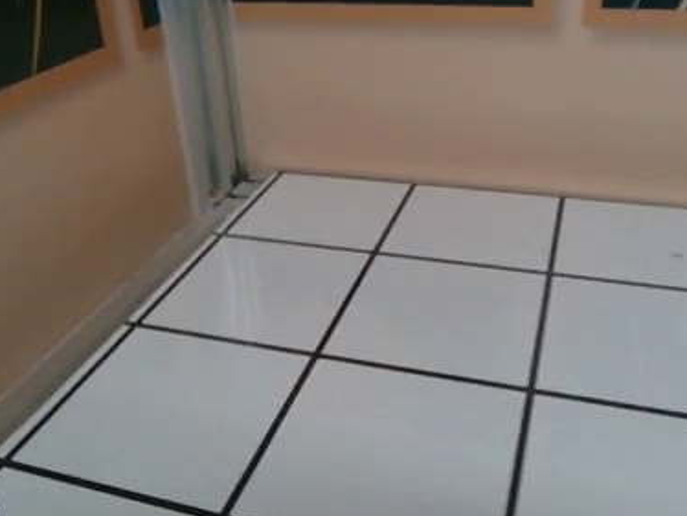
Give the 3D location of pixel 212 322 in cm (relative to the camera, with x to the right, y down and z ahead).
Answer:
(-6.7, 3.3, 37.3)

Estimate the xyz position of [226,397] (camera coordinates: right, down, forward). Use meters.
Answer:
(-0.052, 0.062, 0.322)

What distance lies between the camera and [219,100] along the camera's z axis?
549 mm

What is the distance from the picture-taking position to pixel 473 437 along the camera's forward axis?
293 mm

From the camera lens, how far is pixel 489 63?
1.613ft

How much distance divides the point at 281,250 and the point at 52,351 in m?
0.142

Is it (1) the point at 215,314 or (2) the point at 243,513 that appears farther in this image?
(1) the point at 215,314

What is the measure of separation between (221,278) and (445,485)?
19.1 centimetres

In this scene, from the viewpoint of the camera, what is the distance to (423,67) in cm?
50.8

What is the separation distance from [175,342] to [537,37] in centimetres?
30.3

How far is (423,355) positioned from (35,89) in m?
0.254

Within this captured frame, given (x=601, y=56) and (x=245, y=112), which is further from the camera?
(x=245, y=112)

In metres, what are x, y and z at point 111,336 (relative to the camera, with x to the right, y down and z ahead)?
(-0.121, 0.041, 0.378)

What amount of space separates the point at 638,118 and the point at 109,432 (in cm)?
37.8

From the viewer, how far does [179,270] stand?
42.1 cm

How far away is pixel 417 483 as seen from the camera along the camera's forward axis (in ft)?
0.896

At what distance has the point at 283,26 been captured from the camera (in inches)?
20.74

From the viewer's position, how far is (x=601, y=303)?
368mm

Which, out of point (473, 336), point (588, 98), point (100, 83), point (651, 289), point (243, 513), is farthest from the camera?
point (588, 98)

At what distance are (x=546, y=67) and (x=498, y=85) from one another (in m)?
0.034

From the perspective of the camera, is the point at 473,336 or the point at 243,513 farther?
the point at 473,336

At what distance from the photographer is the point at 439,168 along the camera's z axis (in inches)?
21.22

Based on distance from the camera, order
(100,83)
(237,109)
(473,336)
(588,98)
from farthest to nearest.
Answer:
(237,109) → (588,98) → (100,83) → (473,336)
